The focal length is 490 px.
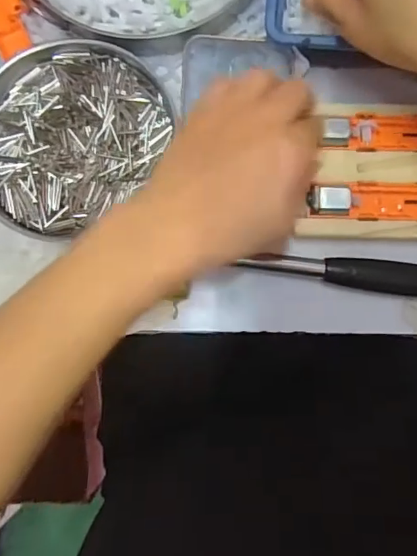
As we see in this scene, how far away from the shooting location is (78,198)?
33.2cm

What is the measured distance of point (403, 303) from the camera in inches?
12.86

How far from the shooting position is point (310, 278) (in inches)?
12.84

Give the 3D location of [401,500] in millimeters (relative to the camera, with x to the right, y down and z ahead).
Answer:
(160, 179, 424)

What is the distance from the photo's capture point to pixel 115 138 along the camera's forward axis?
0.33 meters

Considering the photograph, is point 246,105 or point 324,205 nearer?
point 246,105

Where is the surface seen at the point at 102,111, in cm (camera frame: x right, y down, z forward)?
(-7.2, -11.5, 32.8)

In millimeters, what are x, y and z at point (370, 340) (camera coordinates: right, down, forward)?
(150, 54, 456)

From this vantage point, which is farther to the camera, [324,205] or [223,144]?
[324,205]

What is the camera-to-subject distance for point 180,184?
0.753 ft

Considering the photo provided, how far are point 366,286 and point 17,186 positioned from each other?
0.795 feet

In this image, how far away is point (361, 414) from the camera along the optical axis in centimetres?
45.3

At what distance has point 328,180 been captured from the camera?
0.31 meters

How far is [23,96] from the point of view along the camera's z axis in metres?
0.34

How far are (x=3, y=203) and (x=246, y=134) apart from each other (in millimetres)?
182

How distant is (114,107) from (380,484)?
1.227 ft

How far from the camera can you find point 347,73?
0.32 metres

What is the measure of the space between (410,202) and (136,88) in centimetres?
20.1

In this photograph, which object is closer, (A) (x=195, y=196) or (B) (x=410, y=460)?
(A) (x=195, y=196)

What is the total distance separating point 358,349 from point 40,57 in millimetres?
360

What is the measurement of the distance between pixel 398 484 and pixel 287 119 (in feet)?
1.09

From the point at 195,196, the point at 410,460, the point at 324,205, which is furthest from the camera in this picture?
the point at 410,460

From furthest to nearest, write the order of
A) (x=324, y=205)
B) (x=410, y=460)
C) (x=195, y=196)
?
(x=410, y=460) → (x=324, y=205) → (x=195, y=196)
